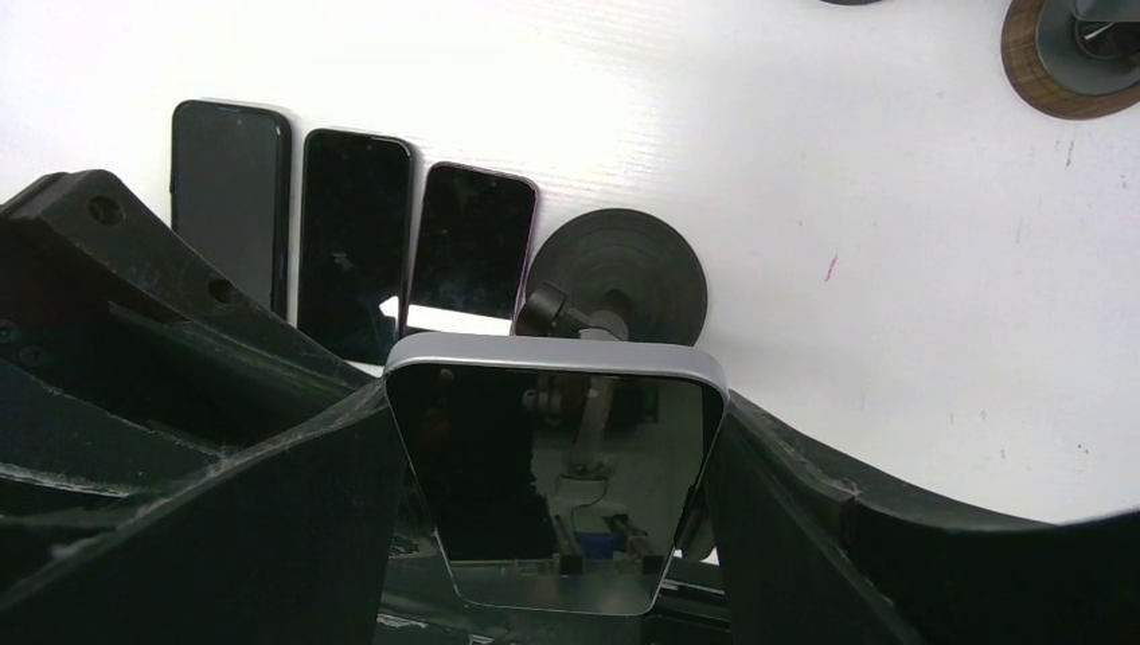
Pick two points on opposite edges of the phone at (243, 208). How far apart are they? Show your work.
Actual span ≈ 7.8 cm
Edge pixels: (172, 206), (288, 210)
Span in pixels = √((288 - 172)² + (210 - 206)²) = 116 px
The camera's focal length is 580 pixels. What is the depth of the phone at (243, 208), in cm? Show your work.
Distance = focal length × actual span / span in pixels = 580 × 7.8 / 116 = 39.0 cm
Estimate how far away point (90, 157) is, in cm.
38.0
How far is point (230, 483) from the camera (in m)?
0.077
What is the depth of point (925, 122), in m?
0.338
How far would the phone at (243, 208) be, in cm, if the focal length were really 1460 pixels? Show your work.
Distance = focal length × actual span / span in pixels = 1460 × 7.8 / 116 = 98.2 cm
